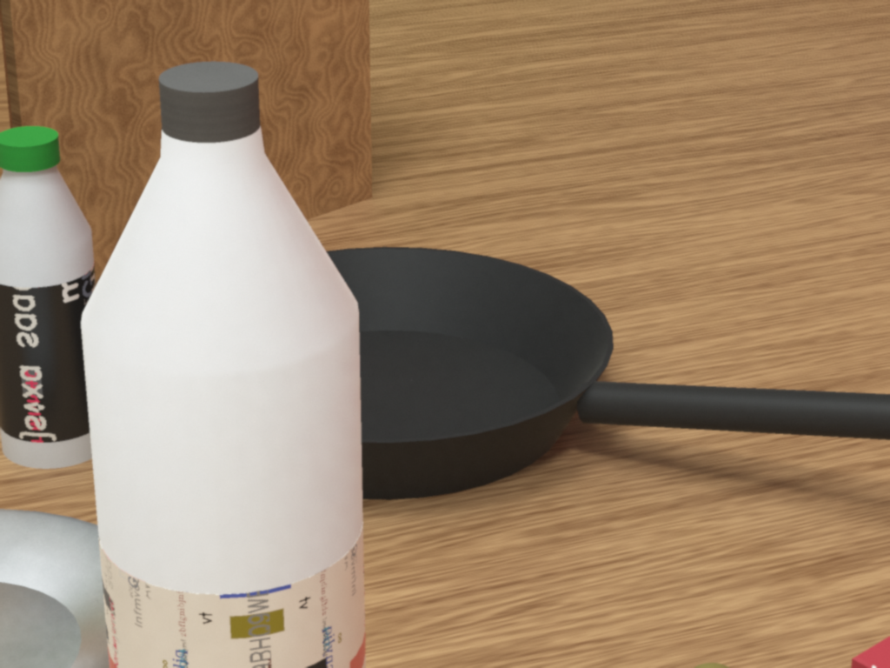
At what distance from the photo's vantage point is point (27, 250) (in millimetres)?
982

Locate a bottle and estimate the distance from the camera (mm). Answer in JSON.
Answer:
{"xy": [42, 305], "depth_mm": 994}

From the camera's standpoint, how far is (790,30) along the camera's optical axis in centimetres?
172.4

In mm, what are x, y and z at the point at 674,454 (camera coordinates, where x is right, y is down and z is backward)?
(119, 62, -1046)

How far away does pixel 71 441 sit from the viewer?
3.378 feet

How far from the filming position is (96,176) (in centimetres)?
120.5

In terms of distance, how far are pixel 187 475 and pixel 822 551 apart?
429 mm

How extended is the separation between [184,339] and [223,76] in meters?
0.081

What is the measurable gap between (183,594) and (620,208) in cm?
76.0

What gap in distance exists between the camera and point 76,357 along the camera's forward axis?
1014 millimetres

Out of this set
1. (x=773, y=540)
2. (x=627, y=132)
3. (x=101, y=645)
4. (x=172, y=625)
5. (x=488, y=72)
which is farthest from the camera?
(x=488, y=72)

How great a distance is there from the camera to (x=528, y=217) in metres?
1.342

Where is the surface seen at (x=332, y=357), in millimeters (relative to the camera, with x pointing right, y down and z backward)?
(-35, 7, -627)

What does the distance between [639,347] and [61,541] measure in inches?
14.73

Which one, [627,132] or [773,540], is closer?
[773,540]

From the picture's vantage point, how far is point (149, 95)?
1214mm

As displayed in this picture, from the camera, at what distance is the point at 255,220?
2.014 ft
